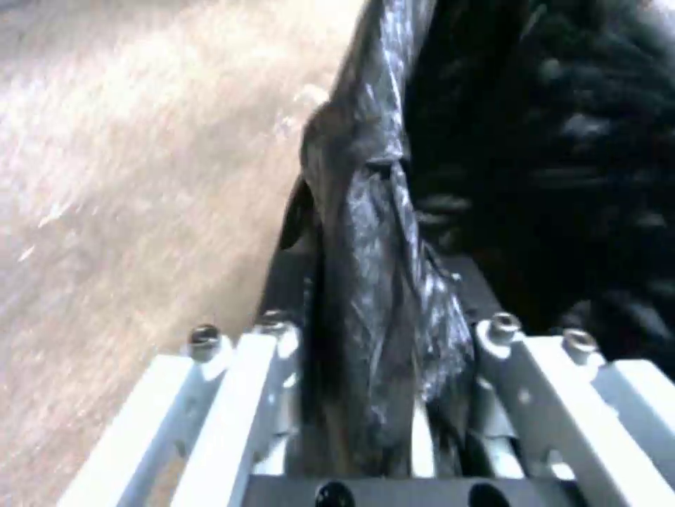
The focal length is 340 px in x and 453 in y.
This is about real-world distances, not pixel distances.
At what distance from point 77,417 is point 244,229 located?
7.20 inches

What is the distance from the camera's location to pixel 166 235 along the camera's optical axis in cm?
32.6

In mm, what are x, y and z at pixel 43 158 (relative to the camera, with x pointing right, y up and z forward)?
(-258, 62, 300)

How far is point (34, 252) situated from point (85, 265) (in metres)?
0.036

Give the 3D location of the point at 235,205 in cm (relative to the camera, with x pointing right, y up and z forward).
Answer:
(-10.9, 3.8, 36.9)

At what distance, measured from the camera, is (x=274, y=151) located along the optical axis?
1.357ft

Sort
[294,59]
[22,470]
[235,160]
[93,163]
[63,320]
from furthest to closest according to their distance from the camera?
[294,59], [235,160], [93,163], [63,320], [22,470]

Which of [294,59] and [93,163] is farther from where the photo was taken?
[294,59]

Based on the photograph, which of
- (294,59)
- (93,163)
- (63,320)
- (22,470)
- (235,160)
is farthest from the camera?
(294,59)

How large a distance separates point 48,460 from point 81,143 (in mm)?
203

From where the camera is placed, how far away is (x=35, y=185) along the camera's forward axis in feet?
0.957

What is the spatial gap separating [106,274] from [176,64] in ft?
0.642

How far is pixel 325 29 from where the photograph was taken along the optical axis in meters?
0.511

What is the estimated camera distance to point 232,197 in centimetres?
37.0

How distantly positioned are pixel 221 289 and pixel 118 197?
11.3cm

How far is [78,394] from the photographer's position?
263 millimetres

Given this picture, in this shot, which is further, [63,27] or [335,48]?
[335,48]

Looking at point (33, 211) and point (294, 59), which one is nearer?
point (33, 211)

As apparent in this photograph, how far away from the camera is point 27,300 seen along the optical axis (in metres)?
0.267

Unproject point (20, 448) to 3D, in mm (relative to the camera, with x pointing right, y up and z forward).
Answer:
(-223, -103, 241)

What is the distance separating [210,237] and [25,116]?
0.174m

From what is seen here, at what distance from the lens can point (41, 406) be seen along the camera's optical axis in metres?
0.252

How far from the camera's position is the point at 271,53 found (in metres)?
0.454
